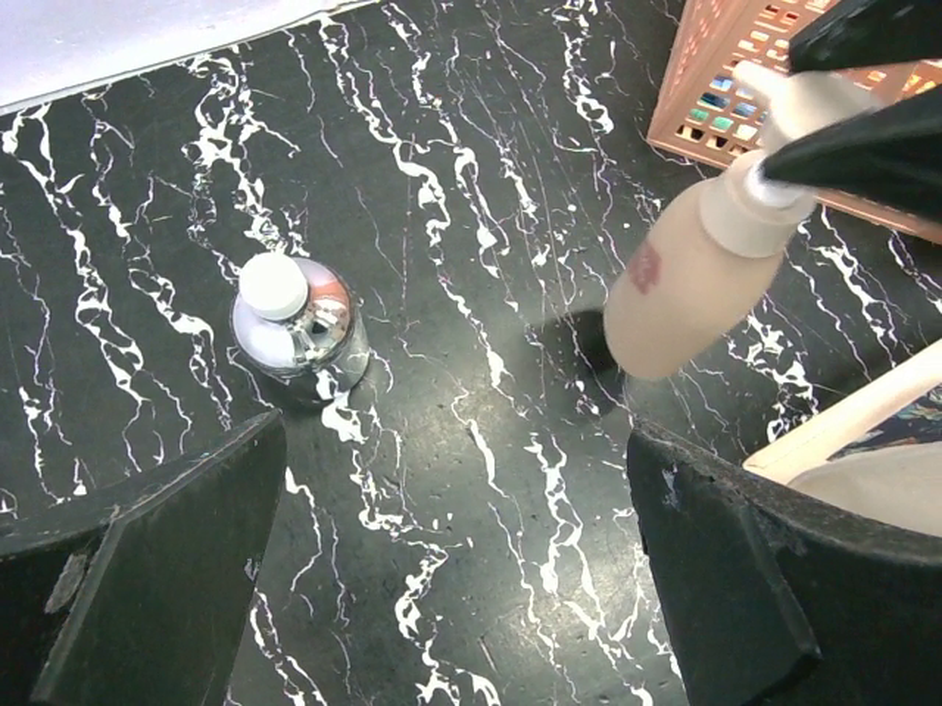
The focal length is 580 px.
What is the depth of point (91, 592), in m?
0.07
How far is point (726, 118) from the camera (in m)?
0.46
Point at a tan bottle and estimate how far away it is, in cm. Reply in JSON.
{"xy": [708, 261], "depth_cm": 28.4}
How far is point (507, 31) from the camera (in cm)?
52.9
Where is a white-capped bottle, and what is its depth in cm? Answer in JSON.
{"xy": [299, 330], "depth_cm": 31.8}
